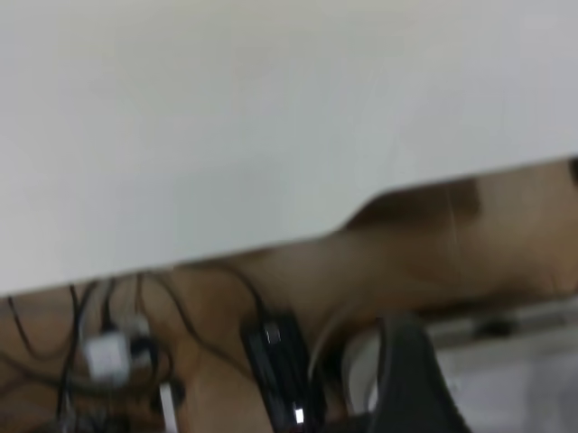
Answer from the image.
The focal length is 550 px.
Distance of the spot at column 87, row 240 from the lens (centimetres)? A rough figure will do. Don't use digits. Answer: Forty-two centimetres.
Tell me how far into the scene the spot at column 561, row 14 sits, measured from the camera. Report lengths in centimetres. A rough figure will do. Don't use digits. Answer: Forty-four centimetres.
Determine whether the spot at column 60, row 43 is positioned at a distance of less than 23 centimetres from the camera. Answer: Nope.
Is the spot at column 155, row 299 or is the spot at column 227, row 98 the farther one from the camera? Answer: The spot at column 155, row 299.
